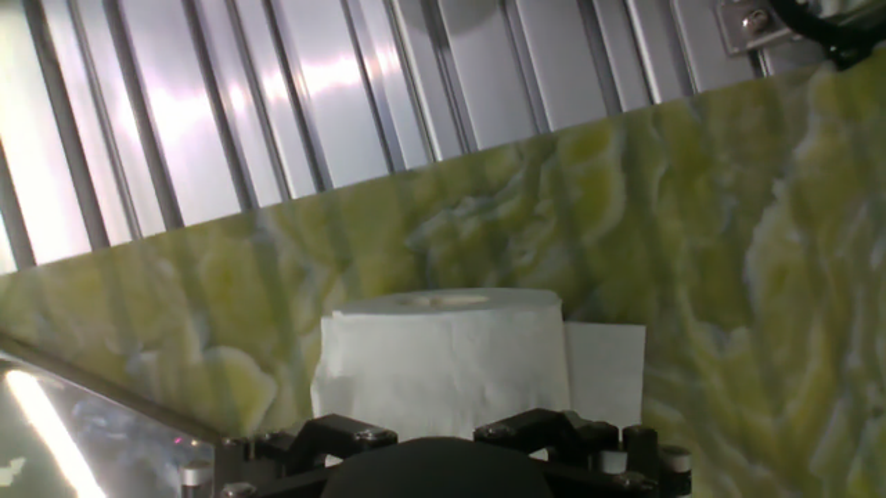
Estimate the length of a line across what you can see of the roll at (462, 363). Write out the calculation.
Real size: about 10.2 cm
Opposite edges: (316, 373), (566, 356)
Apparent size = sqrt((566 - 316)^2 + (373 - 356)^2) = 251 px
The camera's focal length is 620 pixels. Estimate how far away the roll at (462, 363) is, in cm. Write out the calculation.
Depth = focal length * real size / apparent size = 620 * 10.2 / 251 = 25.2 cm
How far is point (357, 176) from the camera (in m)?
0.327
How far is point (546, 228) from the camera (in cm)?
32.8
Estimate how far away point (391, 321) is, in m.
0.235
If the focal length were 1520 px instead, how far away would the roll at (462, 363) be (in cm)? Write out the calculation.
Depth = focal length * real size / apparent size = 1520 * 10.2 / 251 = 61.8 cm
